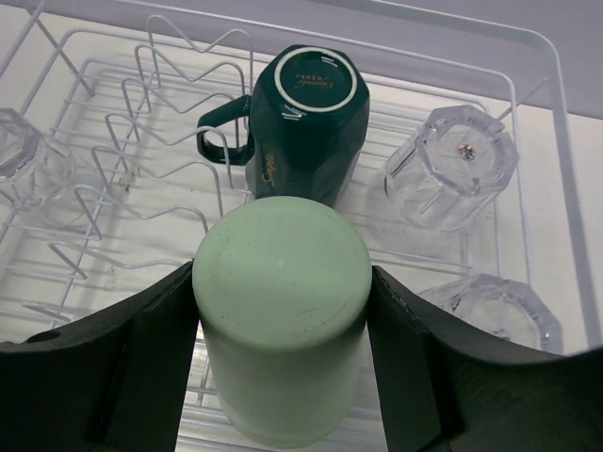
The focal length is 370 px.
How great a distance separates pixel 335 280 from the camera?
120 mm

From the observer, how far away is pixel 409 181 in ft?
0.802

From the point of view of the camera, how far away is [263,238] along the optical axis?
128 mm

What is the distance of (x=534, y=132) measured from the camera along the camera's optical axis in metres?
0.386

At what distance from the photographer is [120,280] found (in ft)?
0.946

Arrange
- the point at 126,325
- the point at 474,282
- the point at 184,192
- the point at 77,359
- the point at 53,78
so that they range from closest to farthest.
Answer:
the point at 77,359 → the point at 126,325 → the point at 474,282 → the point at 184,192 → the point at 53,78

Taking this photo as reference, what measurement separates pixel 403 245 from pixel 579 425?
28.9cm

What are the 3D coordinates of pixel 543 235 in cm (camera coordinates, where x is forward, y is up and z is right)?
(34.1, -0.7, 22.7)

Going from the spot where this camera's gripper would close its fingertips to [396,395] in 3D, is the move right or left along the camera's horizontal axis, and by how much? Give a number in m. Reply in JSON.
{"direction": "right", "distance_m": 0.032}

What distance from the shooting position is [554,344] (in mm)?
191

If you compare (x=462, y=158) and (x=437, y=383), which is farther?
(x=462, y=158)

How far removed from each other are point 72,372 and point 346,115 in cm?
17.5

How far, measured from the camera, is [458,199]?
0.227m

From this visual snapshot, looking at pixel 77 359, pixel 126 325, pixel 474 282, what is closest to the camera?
pixel 77 359

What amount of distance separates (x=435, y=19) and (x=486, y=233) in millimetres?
186

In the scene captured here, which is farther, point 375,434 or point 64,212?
point 64,212

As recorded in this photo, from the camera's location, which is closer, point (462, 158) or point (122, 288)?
point (462, 158)

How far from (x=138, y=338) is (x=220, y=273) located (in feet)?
0.125

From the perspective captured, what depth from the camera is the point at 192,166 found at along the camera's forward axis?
0.332m

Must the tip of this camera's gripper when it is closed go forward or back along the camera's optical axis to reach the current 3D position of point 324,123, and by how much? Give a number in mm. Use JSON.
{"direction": "forward", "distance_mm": 48}

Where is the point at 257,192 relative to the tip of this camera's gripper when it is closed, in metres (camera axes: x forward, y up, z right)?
(0.130, 0.045, -0.026)

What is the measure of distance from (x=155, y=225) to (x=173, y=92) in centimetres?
14.1

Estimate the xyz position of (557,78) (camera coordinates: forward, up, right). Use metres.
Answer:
(0.257, 0.106, 0.181)

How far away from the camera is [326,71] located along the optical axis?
0.209 meters

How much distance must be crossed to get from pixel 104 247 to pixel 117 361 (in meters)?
0.251

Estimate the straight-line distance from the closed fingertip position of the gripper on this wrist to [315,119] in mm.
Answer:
90

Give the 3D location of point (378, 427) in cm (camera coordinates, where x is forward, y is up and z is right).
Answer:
(26.7, -14.6, 5.7)
